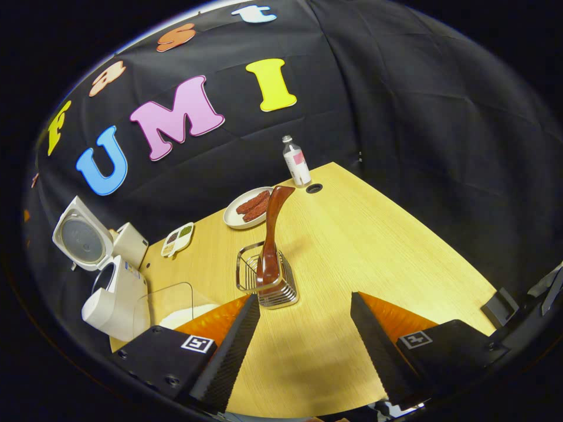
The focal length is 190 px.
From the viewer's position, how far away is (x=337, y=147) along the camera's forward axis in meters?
0.856

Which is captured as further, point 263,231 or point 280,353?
point 263,231

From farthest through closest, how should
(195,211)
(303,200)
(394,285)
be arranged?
(195,211)
(303,200)
(394,285)

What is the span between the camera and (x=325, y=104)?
2.383ft

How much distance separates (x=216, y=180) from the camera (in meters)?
0.774

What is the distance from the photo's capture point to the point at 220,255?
49.5 cm

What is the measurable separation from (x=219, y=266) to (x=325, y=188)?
0.406 metres

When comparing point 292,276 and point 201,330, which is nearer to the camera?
point 201,330

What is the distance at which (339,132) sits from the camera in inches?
32.10

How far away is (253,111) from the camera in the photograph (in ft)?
2.209

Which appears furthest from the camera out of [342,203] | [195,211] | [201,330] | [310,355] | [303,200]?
[195,211]

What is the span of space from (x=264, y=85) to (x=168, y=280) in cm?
89.1

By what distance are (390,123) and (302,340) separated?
0.880 metres

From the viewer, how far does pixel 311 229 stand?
445 mm

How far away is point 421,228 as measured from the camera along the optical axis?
0.314 m

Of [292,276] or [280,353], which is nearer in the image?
[280,353]

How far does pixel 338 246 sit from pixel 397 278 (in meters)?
0.145

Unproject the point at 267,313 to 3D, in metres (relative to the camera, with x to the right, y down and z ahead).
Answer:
(-0.031, 0.211, 0.296)

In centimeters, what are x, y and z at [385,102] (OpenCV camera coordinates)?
(41.6, -52.9, 57.6)

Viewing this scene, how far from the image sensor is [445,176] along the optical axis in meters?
0.517

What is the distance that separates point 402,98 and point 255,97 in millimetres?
594

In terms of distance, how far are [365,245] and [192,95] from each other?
842 mm

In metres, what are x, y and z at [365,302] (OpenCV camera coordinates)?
(0.057, 0.073, 0.109)
